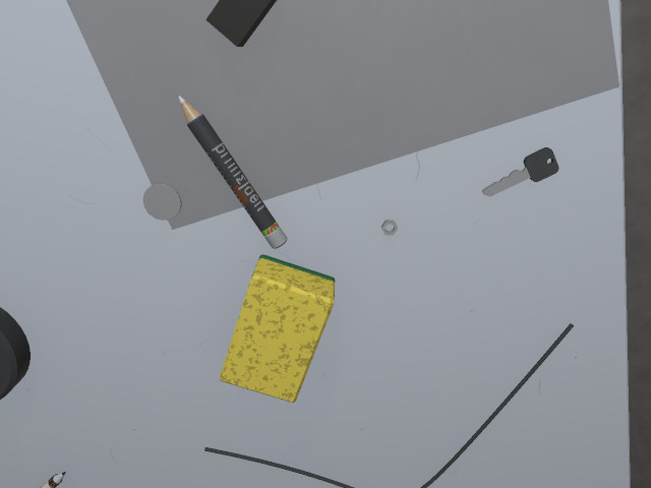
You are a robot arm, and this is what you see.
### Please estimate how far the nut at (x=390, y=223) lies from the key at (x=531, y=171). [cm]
9.7

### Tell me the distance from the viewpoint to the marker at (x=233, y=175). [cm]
33.3

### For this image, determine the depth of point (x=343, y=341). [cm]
38.9

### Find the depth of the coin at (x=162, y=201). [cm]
35.1

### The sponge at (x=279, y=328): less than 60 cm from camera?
yes

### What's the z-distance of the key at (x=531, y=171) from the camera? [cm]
33.5

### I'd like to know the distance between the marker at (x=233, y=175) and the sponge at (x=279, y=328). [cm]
10.6

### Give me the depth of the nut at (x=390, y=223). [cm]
34.9

